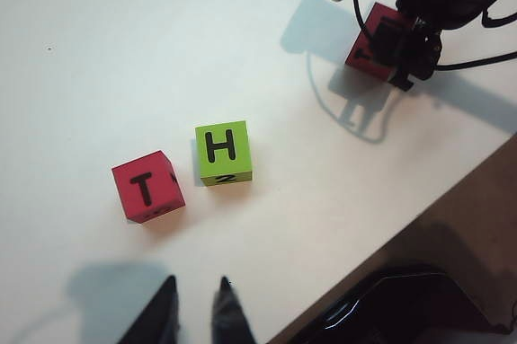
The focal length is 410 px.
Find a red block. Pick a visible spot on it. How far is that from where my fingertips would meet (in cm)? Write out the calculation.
Where the fingertips would meet: at (197, 292), depth ≈ 9.5 cm
Red block: at (146, 181), depth ≈ 38.5 cm
Ahead = object depth - fingertip depth = 38.5 - 9.5 = 29.0 cm
Right of the fingertips ≈ -7.7 cm
Down from the fingertips ≈ 1.2 cm
Distance = √(ahead² + right² + down²) = √(29.0² + (-7.7)² + 1.2²) = 30.0 cm
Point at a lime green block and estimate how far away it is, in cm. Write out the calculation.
Location: (224, 154)
Edge pixels: (198, 156), (249, 150)
Size in pixels = √((249 - 198)² + (156 - 150)²) = 51 px
Actual size ≈ 4.9 cm
Depth = focal length × actual size / size in pixels = 410 × 4.9 / 51 = 39.4 cm
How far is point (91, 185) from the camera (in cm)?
43.6
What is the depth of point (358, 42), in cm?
43.3
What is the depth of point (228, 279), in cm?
40.3
